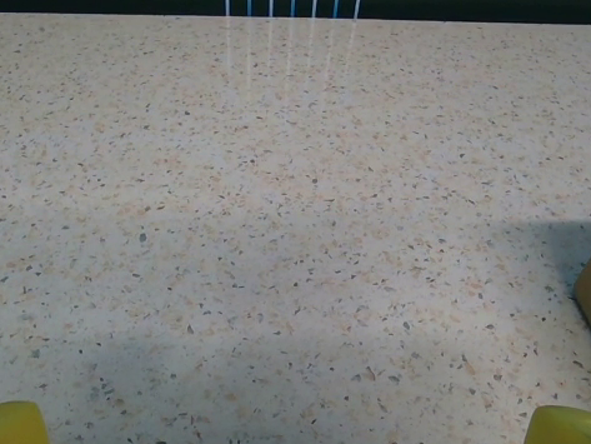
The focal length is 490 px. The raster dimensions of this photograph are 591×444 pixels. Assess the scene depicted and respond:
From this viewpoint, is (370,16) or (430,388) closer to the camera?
(430,388)

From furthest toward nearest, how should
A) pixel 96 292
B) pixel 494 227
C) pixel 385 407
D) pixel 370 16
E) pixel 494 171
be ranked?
pixel 370 16 > pixel 494 171 > pixel 494 227 > pixel 96 292 > pixel 385 407

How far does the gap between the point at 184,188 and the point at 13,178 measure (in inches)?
3.57

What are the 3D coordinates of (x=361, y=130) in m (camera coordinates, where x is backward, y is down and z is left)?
(-0.301, -0.055, -0.040)

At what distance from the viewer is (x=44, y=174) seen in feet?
0.835

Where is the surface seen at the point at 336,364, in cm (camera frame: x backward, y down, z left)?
(-18.9, 5.6, -1.6)

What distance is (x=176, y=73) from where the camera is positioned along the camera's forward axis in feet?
1.103

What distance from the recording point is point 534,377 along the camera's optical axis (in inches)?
7.54

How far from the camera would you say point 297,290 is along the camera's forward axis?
0.213 m

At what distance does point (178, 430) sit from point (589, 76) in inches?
14.76

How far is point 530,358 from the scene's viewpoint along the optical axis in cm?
19.7

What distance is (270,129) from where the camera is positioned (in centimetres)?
29.6

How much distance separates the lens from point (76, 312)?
0.646 ft

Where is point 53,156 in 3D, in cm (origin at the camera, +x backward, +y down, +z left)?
(-26.5, -3.6, 13.4)

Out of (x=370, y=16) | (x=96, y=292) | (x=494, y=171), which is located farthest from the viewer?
(x=370, y=16)

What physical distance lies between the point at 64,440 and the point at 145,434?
0.091ft

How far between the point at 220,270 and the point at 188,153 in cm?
8.8

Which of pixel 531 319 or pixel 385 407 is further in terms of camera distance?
pixel 531 319

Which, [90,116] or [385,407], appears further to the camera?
[90,116]

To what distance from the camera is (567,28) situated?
1.407 ft

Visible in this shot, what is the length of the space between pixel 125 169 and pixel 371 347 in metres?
0.160

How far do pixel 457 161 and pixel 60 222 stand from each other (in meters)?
0.217

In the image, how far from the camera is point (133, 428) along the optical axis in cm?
16.5
